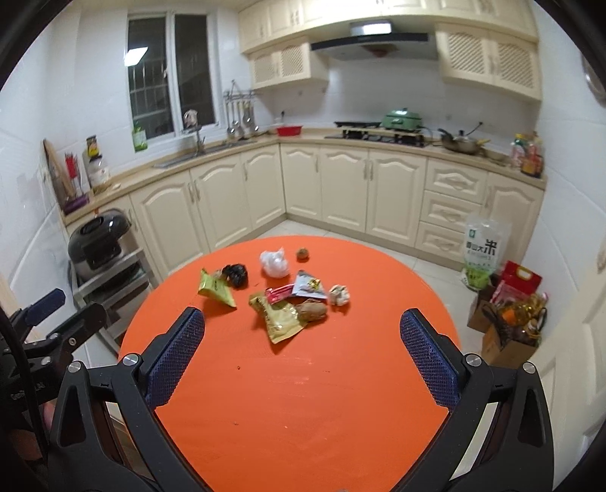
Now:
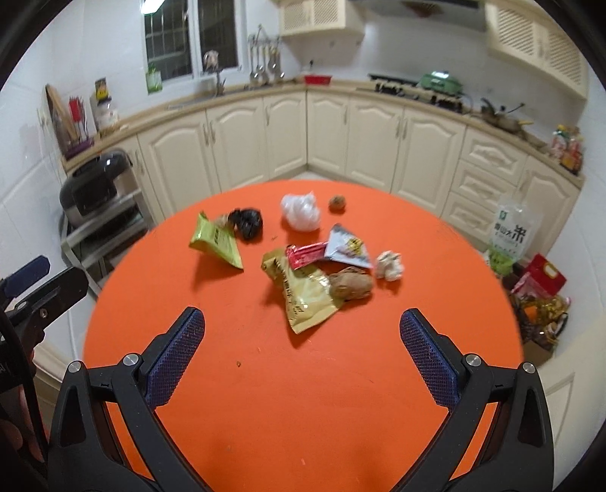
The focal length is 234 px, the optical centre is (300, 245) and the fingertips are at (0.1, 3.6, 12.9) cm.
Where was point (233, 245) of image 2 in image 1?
[228, 291]
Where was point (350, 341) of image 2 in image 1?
[313, 347]
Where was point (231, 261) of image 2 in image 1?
[227, 302]
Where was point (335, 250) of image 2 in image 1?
[299, 288]
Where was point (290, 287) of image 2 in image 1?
[268, 315]
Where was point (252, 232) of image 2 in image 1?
[240, 281]
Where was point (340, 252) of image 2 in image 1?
[303, 290]
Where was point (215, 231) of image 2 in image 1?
[214, 282]
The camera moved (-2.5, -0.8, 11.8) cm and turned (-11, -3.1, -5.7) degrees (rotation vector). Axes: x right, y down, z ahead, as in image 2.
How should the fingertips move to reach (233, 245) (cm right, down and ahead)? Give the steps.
Match in image 1: (228, 291)
Lens distortion: small
Without the rotation = (228, 291) rotated by (11, 3.1, 5.7) degrees = (241, 239)
Disparity in x = 241 - 233 = 8 px, too small to triangulate
Depth ~ 29.7 cm
Right of the camera ~ -8.7 cm
Down from the camera ~ 0.0 cm
Offset = (right, down, depth) - fingertips = (-8.7, 0.0, 29.7) - (0.1, 3.6, 12.9) = (-8.8, -3.6, 16.8) cm
Between the fingers? no
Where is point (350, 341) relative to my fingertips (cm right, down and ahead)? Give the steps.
Match in image 1: (313, 347)
Lens distortion: small
Without the rotation = (313, 347) rotated by (11, 3.1, 5.7) degrees = (317, 299)
Disparity in y = 299 - 341 = -42 px
Pixels from centre = 299 - 245 = 54 px
Depth = (focal length * move down - pixels from centre * move ahead) / disparity = (234 * (-0.8) - 54 * 11.8) / (-42) = (-187.2 - 637.2) / (-42) = -824.4 / (-42) = 19.6 cm
Right of the camera ~ 4.6 cm
Down from the camera ~ 8.7 cm
Offset = (right, down, depth) - fingertips = (4.6, 8.7, 19.6) - (0.1, 3.6, 12.9) = (4.5, 5.1, 6.7) cm
Between the fingers? no
